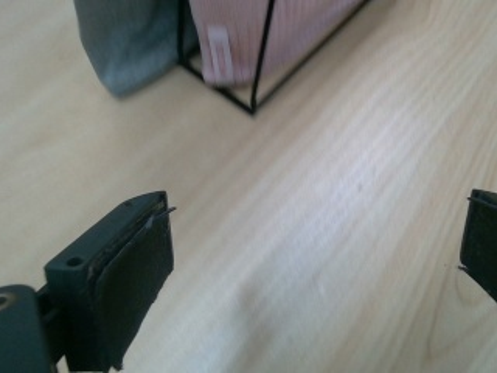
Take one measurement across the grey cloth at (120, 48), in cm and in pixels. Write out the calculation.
Real size ~ 5.1 cm
Opposite edges: (84, 48), (176, 48)
Size in pixels = 176 - 84 = 92 px
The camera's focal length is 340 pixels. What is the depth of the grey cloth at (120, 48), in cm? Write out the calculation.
Distance = focal length * real size / size in pixels = 340 * 5.1 / 92 = 18.8 cm
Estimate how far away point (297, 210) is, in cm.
17.0
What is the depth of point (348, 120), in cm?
19.0
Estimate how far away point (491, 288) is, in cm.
8.7
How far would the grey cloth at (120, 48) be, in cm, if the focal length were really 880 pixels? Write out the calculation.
Distance = focal length * real size / size in pixels = 880 * 5.1 / 92 = 48.8 cm
